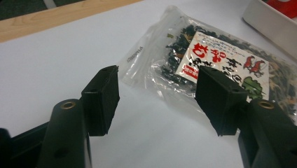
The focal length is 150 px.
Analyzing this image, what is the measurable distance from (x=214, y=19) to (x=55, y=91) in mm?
316

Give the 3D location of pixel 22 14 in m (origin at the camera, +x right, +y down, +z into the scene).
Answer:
(-0.966, -0.535, 1.163)

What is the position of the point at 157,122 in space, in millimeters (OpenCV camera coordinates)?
(11, 47, 183)

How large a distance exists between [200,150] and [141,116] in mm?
78

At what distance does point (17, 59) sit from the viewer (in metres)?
0.199

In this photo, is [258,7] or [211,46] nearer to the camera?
[211,46]

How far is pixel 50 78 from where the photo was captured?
7.59 inches

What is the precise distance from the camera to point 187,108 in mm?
190

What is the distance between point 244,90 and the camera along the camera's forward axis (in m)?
0.077

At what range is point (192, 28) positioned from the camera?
0.259 m

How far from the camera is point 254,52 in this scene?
0.243 m

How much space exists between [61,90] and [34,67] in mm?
53

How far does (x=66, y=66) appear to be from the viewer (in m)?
0.204

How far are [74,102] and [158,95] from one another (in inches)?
5.22

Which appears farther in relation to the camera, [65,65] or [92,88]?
[65,65]

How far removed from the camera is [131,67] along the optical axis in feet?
0.699

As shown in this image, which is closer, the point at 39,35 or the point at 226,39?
the point at 39,35
